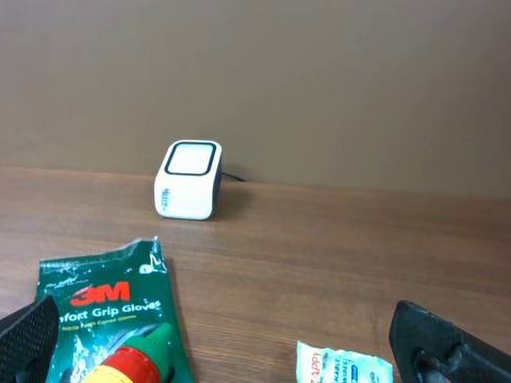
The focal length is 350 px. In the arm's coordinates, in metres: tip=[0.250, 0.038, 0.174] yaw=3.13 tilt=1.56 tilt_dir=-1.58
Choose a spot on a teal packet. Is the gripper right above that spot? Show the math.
Teal packet: at (108, 287)
Where the gripper would land: below the image
Gap right in the image ≈ -0.126 m
Gap up in the image ≈ 0.211 m
Image right, in the arm's axes = (cos(yaw), sin(yaw)) = (cos(3.13), sin(3.13)) = (-1.000, 0.012)
Image up, in the arm's axes = (-sin(yaw), cos(yaw)) = (-0.012, -1.000)
Move = gap right * image right + gap up * image up = -0.126 * (-1.000, 0.012) + 0.211 * (-0.012, -1.000) = (0.123, -0.213) m
New position = tip + move = (0.250, 0.038) + (0.123, -0.213) = (0.373, -0.175) m
Length of the move = sqrt(0.123^2 + (-0.213)^2) = 0.246 m
Lined up (within 0.02 m)? 0.246 >= 0.02, so no
